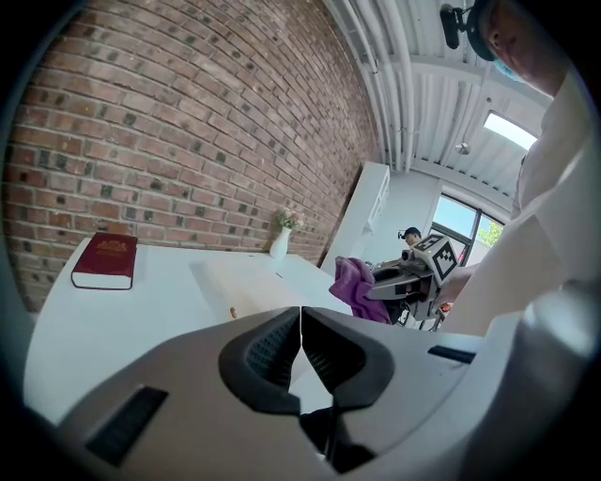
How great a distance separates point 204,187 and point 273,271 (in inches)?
19.93

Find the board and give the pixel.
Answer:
(239, 282)

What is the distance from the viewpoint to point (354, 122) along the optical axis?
109.7cm

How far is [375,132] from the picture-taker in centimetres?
153.5

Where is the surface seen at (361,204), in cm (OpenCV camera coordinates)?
(65.8, -39.0, 147.9)

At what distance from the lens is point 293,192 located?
909mm

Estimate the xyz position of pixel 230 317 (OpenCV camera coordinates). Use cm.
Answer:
(-19.2, 21.0, 33.5)

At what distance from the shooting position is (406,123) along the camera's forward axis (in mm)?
1200

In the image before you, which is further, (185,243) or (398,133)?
(398,133)

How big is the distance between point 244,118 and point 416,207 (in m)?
2.894

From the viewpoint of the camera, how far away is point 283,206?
89.4 cm

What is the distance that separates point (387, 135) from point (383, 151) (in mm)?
491

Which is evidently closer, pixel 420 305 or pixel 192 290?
pixel 420 305

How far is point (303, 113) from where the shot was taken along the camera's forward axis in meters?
0.679

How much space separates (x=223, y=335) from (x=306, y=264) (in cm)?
101.2

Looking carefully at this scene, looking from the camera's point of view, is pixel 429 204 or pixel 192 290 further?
pixel 429 204

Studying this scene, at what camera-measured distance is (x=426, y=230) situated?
80.83 inches

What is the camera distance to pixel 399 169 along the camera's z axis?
2161 millimetres
